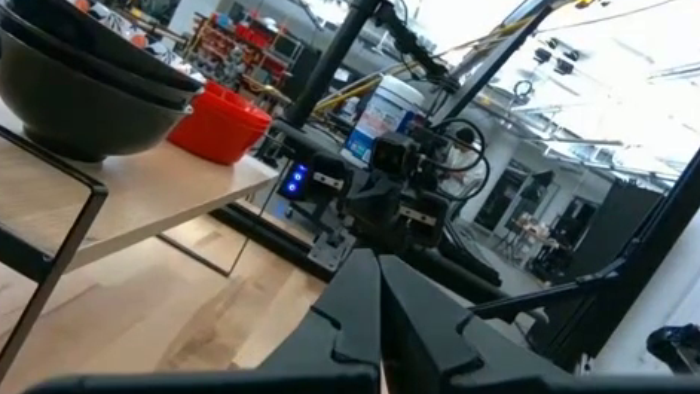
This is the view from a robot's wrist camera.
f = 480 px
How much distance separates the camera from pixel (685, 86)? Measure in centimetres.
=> 376.1 centimetres
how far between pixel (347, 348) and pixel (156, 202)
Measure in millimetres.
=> 293 millimetres
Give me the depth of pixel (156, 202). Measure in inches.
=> 12.8 inches
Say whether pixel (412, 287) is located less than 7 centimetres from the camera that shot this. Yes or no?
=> no
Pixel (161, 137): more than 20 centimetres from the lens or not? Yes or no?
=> yes
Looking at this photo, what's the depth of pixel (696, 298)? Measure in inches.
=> 108.3 inches
